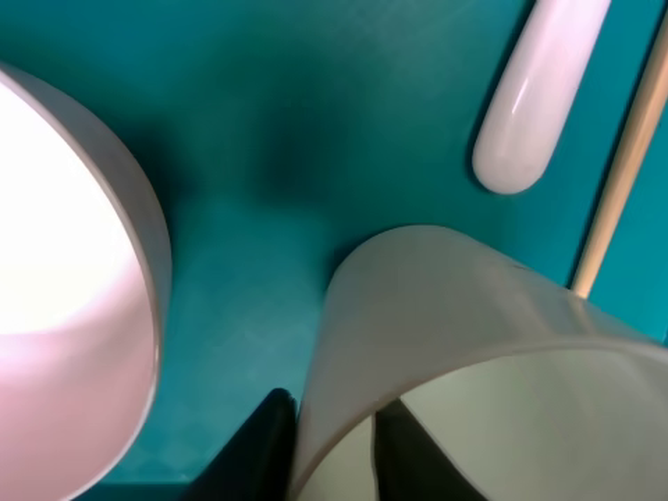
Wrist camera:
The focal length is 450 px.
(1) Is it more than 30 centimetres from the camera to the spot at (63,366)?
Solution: Nope.
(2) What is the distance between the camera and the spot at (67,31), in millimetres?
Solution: 117 millimetres.
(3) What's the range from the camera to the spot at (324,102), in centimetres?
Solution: 12.5 centimetres.
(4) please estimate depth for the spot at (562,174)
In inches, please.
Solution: 5.3 inches.
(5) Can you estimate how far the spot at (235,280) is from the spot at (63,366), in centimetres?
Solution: 6.1 centimetres.
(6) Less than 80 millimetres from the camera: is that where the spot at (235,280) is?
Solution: Nope.
